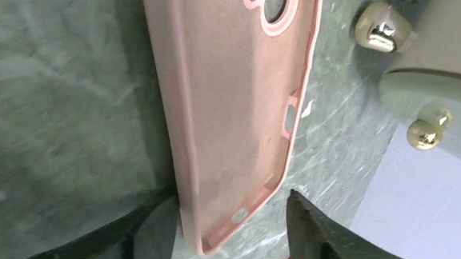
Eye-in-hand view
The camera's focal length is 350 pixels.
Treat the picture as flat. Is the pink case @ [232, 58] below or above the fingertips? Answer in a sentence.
In the picture, the pink case @ [232, 58] is above the fingertips.
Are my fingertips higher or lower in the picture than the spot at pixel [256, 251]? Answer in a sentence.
The fingertips are higher in the picture.
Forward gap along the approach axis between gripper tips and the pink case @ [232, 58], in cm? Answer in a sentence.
Along the gripper's pointing direction, the pink case @ [232, 58] lies ahead of the fingertips by 2.9 centimeters.
